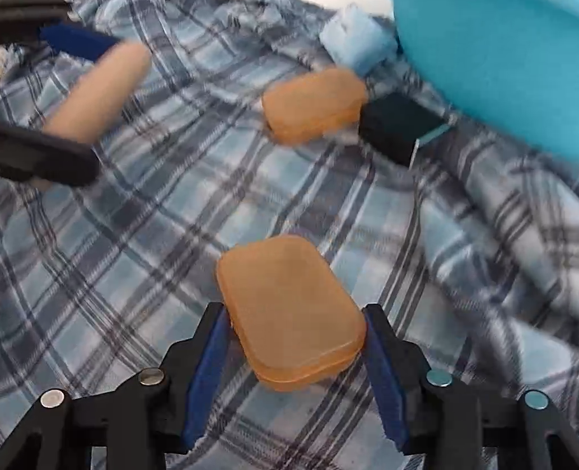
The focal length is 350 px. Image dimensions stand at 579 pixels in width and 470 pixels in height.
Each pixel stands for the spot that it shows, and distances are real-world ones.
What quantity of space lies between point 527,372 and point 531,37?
13.6 cm

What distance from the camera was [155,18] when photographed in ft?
0.794

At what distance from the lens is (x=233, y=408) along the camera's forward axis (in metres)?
0.127

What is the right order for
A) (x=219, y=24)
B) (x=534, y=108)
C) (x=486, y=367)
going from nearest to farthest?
(x=486, y=367), (x=534, y=108), (x=219, y=24)

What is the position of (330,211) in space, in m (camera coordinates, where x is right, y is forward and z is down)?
(0.020, 0.170, -0.012)

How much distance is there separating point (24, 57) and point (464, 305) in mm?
434

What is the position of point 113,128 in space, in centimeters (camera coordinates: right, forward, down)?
(-13.1, 22.5, -7.9)

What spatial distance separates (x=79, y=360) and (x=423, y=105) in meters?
0.226

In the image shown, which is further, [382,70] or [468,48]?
[382,70]

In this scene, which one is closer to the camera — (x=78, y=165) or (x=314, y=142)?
(x=78, y=165)

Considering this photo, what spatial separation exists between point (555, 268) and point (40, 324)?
0.257 meters

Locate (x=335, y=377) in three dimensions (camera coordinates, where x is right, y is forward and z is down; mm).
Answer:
(18, 128, 57)

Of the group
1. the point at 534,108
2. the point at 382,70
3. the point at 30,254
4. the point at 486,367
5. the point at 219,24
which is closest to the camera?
the point at 486,367

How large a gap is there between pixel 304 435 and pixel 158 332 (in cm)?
8.0

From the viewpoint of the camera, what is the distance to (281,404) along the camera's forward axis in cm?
12.7

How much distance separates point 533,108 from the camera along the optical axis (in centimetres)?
13.7

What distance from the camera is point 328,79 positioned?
196 millimetres

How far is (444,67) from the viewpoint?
16.9 centimetres

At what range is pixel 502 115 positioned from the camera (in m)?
0.157

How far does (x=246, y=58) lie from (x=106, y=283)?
0.702 ft

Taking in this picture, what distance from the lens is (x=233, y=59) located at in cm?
26.9

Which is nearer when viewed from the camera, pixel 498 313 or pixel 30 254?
pixel 498 313

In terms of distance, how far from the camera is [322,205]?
0.567 feet
